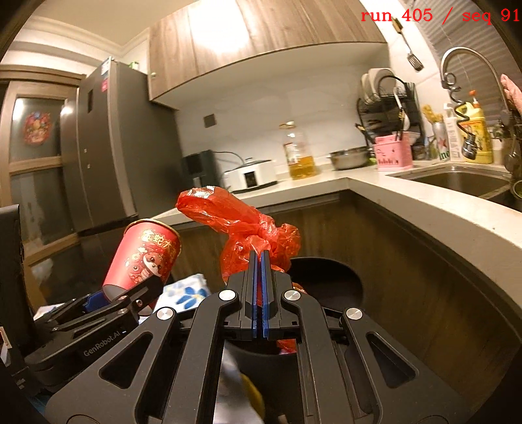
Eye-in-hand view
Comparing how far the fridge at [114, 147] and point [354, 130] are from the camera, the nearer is the fridge at [114, 147].
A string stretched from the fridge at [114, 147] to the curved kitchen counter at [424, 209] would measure 1.130 m.
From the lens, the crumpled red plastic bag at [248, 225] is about 0.150 m away.
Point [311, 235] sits 0.807 m from the camera.
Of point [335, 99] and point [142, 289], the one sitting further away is point [335, 99].
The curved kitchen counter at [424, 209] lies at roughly 0.221 m from the camera.
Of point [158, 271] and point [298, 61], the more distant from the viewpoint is point [298, 61].
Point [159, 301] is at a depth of 0.446 m.
